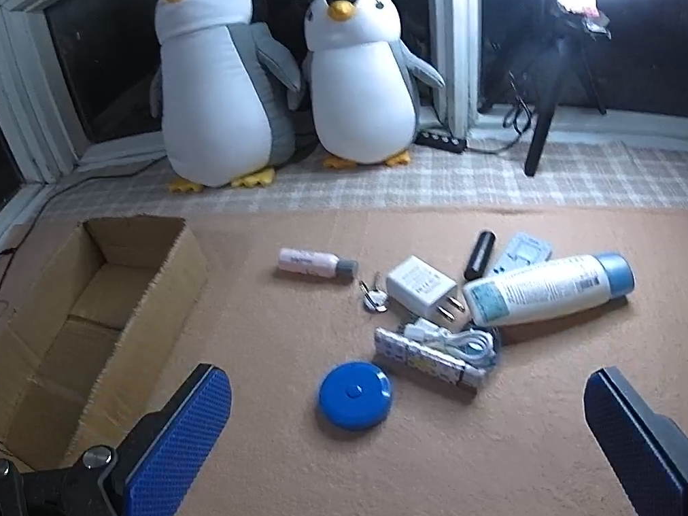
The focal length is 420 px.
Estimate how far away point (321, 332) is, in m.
0.323
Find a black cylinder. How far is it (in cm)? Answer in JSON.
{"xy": [481, 253], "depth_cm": 35.7}
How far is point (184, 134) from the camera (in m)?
0.439
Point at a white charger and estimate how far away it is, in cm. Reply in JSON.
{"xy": [423, 287], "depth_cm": 32.2}
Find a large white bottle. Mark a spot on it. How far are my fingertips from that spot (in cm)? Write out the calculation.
Where the fingertips would meet: at (410, 363), depth ≈ 12.9 cm
Large white bottle: at (548, 287), depth ≈ 30.3 cm
Forward = object depth − fingertip depth = 30.3 − 12.9 = 17.4 cm
Right of the fingertips ≈ 10.5 cm
Down from the fingertips ≈ -0.7 cm
Straight-line distance = √(forward² + right² + down²) = √(17.4² + 10.5² + (-0.7)²) = 20.3 cm
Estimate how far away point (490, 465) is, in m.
0.237
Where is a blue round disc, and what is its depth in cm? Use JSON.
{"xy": [355, 396], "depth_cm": 26.6}
